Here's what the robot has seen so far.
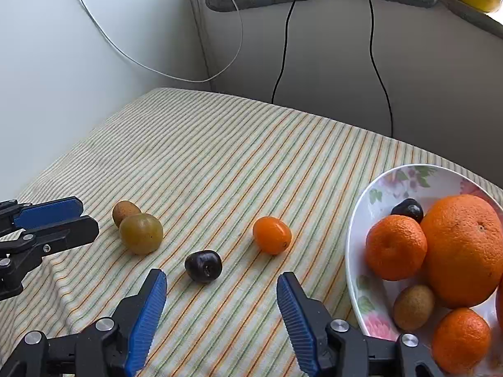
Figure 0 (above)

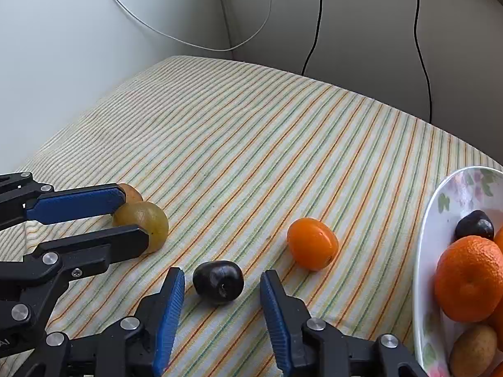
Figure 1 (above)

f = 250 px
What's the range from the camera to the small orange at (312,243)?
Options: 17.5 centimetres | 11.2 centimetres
11.2 centimetres
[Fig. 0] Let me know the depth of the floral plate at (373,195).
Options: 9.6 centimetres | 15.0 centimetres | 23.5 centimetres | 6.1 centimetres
15.0 centimetres
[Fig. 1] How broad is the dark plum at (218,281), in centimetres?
2.3 centimetres
